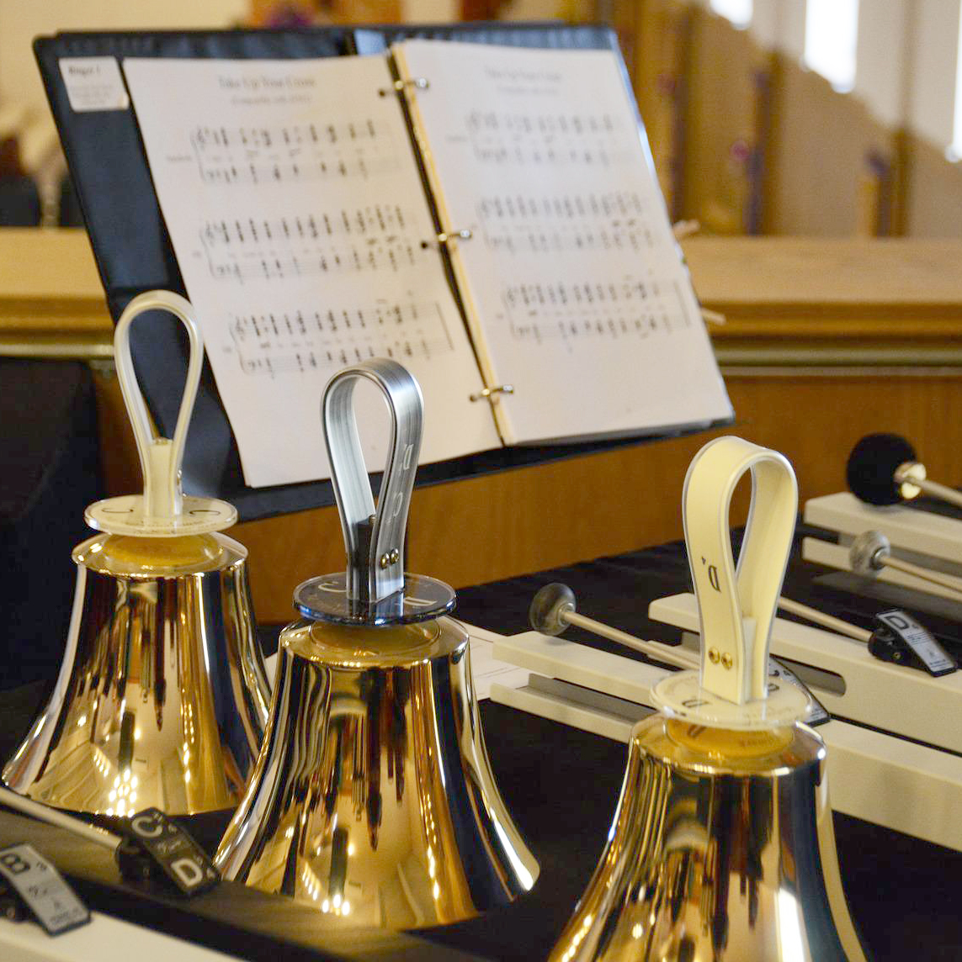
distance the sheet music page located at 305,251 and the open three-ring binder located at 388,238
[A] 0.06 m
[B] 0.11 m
[A] 0.06 m
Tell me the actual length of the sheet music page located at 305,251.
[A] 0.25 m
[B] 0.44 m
[A] 0.25 m
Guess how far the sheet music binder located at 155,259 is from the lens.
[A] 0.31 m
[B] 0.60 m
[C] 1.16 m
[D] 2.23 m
[C] 1.16 m
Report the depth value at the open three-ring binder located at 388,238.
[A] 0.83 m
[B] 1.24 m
[B] 1.24 m
